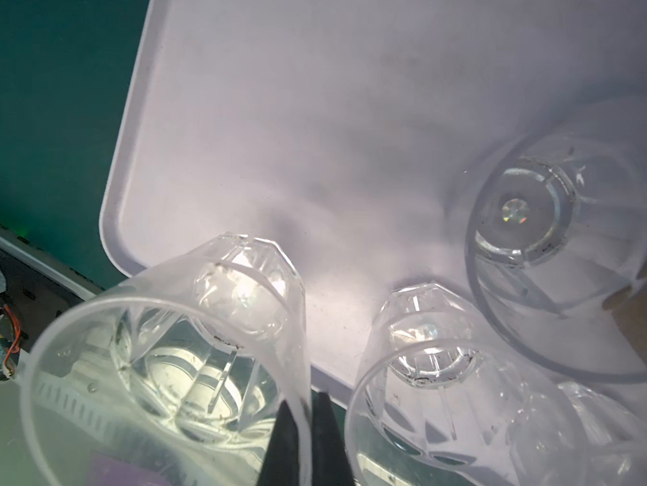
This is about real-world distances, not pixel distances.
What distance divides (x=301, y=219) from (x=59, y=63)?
8.72 inches

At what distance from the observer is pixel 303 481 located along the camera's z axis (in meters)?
0.07

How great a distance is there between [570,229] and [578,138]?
45mm

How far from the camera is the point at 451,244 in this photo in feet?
0.67

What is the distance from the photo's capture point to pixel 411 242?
0.21 m

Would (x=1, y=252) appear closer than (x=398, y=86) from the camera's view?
No

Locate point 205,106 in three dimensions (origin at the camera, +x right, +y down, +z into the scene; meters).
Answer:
(-0.081, -0.087, 0.211)

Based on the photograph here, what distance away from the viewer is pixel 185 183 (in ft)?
0.73

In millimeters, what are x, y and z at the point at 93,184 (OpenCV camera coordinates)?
(-185, -44, 241)

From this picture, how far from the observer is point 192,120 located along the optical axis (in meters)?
0.21

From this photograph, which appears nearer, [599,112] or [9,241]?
[599,112]

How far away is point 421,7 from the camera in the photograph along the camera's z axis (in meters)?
0.18

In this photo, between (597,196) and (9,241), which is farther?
(9,241)

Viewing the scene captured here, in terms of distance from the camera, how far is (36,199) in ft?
0.83

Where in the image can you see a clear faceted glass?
(170, 364)

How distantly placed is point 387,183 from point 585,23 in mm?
119

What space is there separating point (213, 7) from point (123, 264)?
0.18 metres

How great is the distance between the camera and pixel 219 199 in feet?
0.73
